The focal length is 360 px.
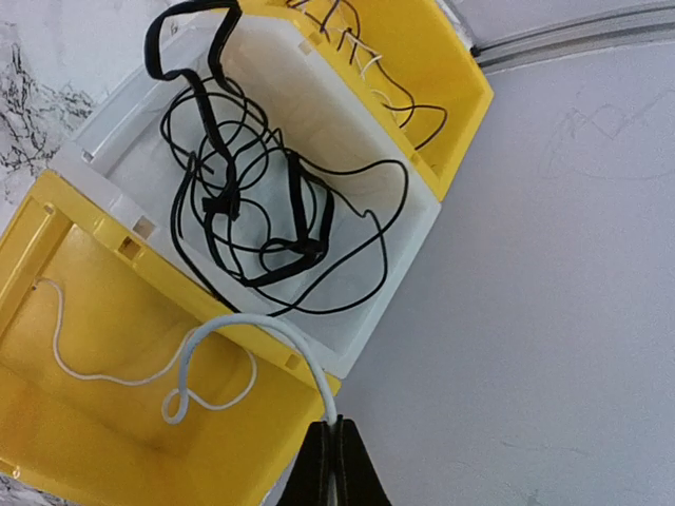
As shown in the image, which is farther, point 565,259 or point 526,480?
point 565,259

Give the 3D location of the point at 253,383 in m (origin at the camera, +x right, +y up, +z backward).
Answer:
(-0.046, -0.082, -0.210)

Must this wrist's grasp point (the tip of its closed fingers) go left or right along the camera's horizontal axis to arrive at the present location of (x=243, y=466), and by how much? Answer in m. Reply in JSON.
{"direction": "left", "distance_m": 0.048}

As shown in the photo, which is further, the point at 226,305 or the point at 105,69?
the point at 105,69

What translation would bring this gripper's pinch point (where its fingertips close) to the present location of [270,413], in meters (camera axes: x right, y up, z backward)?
(-0.033, -0.038, -0.091)

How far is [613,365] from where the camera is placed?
0.17 metres

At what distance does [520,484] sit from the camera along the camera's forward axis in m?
0.17

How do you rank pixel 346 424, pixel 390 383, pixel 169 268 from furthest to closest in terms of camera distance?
1. pixel 390 383
2. pixel 169 268
3. pixel 346 424

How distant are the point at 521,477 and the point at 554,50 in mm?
428

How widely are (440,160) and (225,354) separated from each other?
0.618 feet

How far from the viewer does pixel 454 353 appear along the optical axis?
0.854 feet

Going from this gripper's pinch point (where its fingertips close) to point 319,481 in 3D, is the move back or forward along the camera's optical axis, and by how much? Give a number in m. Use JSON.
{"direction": "back", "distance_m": 0.029}

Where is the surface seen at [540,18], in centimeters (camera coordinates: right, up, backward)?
(24.8, 27.2, -31.6)

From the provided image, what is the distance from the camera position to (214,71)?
17.6 centimetres

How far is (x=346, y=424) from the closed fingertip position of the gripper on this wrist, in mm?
10

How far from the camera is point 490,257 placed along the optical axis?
0.28m

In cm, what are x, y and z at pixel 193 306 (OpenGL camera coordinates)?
(-5.4, -2.2, -13.7)

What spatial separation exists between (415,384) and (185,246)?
0.21 meters

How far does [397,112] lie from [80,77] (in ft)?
0.76

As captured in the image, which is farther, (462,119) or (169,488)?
(462,119)

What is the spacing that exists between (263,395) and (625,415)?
21.7cm

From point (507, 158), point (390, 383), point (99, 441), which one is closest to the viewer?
point (99, 441)

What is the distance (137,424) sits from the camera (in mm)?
191

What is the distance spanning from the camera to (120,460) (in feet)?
0.51

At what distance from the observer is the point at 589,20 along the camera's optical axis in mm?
277

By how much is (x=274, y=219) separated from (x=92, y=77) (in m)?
0.15

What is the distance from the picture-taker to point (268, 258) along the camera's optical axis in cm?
23.2
